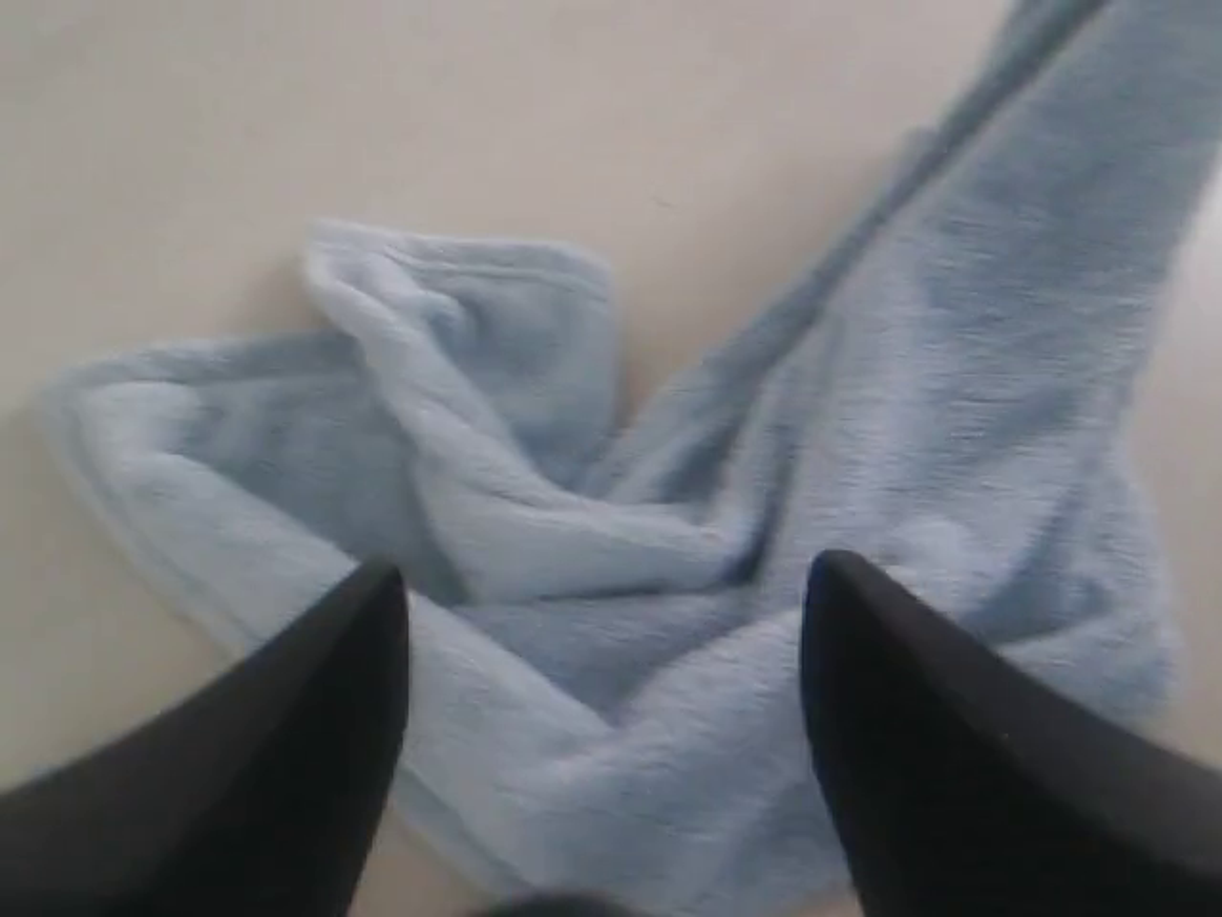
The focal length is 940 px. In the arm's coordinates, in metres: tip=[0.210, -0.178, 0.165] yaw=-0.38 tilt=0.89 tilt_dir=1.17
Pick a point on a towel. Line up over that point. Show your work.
Towel: at (919, 411)
Spot straight below the gripper: (596, 830)
Error right in the picture ≈ 0.106 m
Error up in the picture ≈ 0.128 m
Picture right, in the arm's axes = (cos(yaw), sin(yaw)) = (cos(-0.38), sin(-0.38)) = (0.929, -0.371)
Picture up, in the arm's axes = (-sin(yaw), cos(yaw)) = (0.371, 0.929)
Move = error right · picture right + error up · picture up = 0.106 · (0.929, -0.371) + 0.128 · (0.371, 0.929) = (0.146, 0.080) m
New position = tip + move = (0.210, -0.178) + (0.146, 0.080) = (0.356, -0.098) m
Distance to move = √(0.146² + 0.080²) = 0.166 m
Lined up before moving (within 0.02 m)? 0.166 ≥ 0.02, so no
